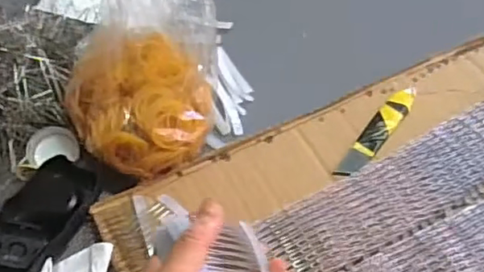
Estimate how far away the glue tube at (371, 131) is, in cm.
46.9
